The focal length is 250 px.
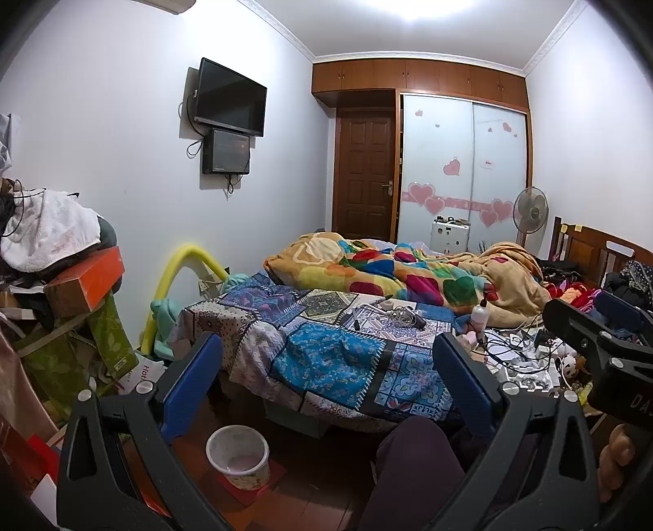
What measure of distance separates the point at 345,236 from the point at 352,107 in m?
1.831

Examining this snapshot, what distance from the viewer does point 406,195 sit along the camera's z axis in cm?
247.8

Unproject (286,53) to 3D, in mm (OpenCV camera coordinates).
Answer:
(-402, -2073, 1804)

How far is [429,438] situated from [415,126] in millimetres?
2699

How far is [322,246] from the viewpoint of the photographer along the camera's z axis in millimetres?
1249

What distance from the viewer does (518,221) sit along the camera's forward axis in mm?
1697

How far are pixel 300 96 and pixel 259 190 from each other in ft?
4.110

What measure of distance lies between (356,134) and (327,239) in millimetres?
2395

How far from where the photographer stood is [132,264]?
973 millimetres

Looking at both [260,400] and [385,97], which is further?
[385,97]

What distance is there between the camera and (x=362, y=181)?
3182 millimetres

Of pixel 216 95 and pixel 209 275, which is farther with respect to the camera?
pixel 209 275

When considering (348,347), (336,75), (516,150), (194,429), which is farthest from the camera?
(336,75)

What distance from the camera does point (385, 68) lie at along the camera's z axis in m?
2.111

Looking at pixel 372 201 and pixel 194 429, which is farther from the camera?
pixel 372 201

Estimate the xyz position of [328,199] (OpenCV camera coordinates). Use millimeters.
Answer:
(25, -893, 3410)

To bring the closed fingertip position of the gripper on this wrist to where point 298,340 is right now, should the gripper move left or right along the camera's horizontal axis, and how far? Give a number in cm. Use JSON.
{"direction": "left", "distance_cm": 7.7}

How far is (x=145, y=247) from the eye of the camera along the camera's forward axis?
1042 millimetres

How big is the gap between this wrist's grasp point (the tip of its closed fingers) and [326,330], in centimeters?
59.3

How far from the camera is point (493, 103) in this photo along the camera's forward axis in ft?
5.989

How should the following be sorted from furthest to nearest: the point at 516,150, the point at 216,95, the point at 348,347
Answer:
the point at 516,150
the point at 216,95
the point at 348,347

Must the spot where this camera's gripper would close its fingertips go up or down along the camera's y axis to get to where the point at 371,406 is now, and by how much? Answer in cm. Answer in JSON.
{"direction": "down", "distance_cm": 31.5}

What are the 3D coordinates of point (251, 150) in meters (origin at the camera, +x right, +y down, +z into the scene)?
(-0.589, -0.884, 1.747)

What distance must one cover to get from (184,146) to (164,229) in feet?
1.609

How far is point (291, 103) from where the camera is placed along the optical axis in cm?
213.1

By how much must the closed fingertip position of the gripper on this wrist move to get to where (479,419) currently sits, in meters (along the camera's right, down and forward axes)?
(0.056, 0.022, -0.065)

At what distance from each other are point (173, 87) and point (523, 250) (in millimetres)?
2117
